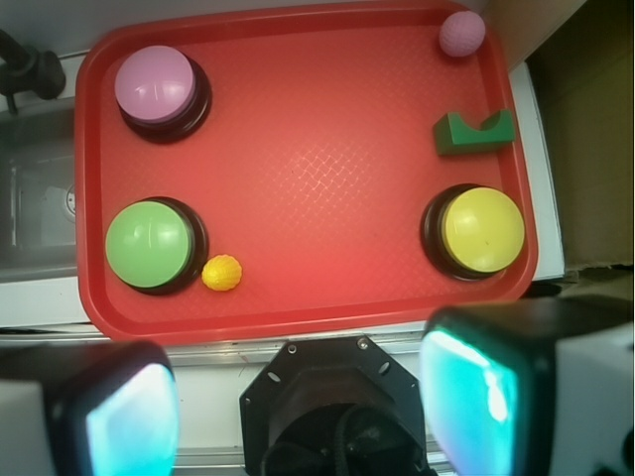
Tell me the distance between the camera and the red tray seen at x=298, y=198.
30.6 cm.

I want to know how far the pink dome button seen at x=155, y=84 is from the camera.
28.5 cm.

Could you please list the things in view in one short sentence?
There are pink, green and yellow dome buttons, a pink ball, a green notched block and a small yellow object on a tray, with part of a sink beside it.

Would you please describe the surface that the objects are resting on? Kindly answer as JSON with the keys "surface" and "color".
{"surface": "tray", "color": "red"}

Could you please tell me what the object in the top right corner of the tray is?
A dimpled pink ball

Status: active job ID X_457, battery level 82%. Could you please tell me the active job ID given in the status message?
X_457

